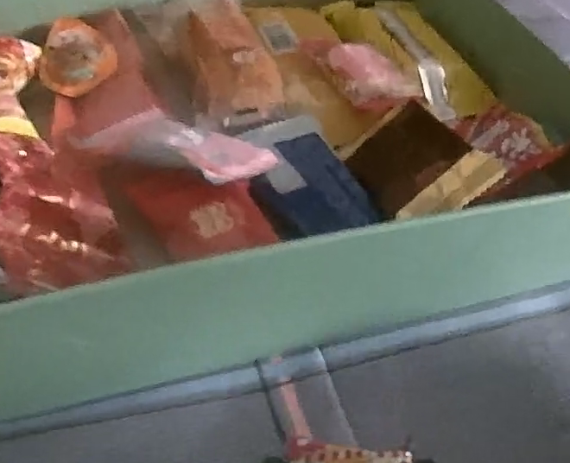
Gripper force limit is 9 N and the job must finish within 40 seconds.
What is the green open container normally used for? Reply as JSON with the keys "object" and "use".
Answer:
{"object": "green box", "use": "holding and storing items"}
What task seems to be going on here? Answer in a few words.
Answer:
Picking or placing wrapped packets in a box
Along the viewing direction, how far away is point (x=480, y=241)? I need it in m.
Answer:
roughly 0.214 meters
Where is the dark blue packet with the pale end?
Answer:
It is inside the green box, next to a red packet.
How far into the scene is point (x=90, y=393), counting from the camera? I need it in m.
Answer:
roughly 0.198 meters
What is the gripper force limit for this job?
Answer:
The gripper force limit is 9 N.
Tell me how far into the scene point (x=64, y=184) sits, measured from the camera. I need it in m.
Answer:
roughly 0.234 meters
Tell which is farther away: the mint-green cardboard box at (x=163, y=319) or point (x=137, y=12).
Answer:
point (x=137, y=12)
